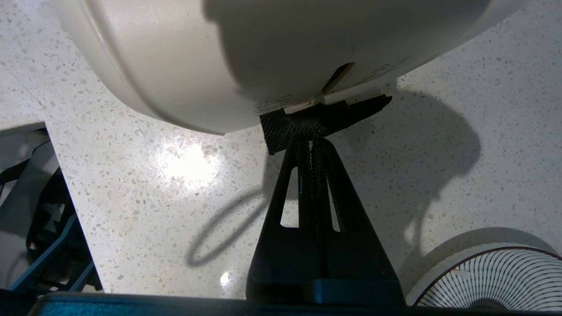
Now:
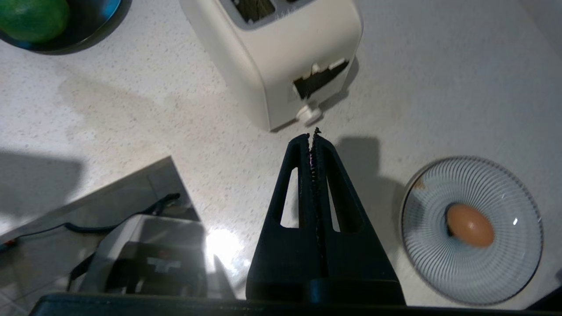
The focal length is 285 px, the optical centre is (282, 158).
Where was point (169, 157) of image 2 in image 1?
[42, 124]
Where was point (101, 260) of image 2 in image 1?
[35, 170]
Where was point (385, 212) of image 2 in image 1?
hidden
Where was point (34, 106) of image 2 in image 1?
out of view
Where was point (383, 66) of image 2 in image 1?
[467, 46]
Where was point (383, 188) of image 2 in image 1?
[390, 252]
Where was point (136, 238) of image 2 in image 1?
hidden
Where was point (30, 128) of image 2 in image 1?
out of view
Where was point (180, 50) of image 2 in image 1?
out of view
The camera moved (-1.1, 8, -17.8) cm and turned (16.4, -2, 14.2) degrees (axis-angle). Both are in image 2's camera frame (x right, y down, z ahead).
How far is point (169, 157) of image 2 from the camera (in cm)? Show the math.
Same point in image 1: (42, 124)
Lens distortion: small
Without the rotation = (42, 124) rotated by (-16.4, 2, -14.2) degrees = (59, 265)
Parallax in x = 59 − 169 = -110 px
Pixels from centre = 59 − 282 = -223 px
Depth = (focal length × move right − pixels from centre × move ahead) ÷ parallax = (285 × (-1.1) − (-223) × (-17.8)) ÷ (-110) = (-313.5 − 3969.4) ÷ (-110) = -4282.9 ÷ (-110) = 38.9 cm
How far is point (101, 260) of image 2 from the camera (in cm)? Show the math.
Same point in image 1: (35, 170)
Lens distortion: small
Without the rotation = (35, 170) rotated by (-16.4, 2, -14.2) degrees = (53, 317)
Parallax in y = 317 − 260 = 57 px
Pixels from centre = 317 − 158 = 159 px
Depth = (focal length × move down − pixels from centre × move ahead) ÷ parallax = (285 × 8 − 159 × (-17.8)) ÷ 57 = (2280 − (-2830.2)) ÷ 57 = 5110.2 ÷ 57 = 89.7 cm
